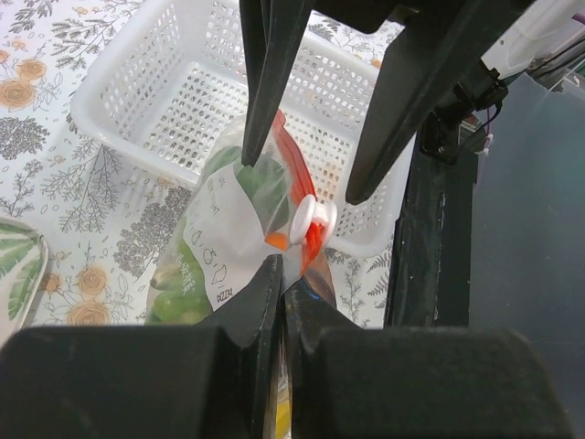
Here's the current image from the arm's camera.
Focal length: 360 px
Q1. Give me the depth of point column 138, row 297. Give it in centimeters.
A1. About 38.8 cm.

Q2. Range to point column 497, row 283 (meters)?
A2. About 0.547 m.

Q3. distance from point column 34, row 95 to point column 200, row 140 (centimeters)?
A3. About 20.4 cm.

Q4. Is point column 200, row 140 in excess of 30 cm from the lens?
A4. Yep.

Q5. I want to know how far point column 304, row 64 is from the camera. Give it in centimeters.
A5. About 48.7 cm.

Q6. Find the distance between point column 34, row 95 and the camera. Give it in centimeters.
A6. About 43.2 cm.

